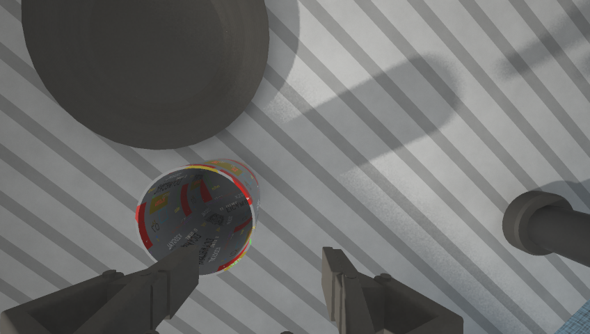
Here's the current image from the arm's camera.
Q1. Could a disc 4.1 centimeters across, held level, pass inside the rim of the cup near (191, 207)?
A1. Yep.

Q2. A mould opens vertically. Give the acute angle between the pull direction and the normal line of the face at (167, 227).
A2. 89°.

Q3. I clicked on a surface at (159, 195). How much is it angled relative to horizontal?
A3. 89°.

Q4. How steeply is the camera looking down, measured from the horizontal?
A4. 82°.

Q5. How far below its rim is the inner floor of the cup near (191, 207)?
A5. 11.7 centimeters.

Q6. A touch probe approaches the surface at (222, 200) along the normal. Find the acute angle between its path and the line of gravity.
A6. 0°.

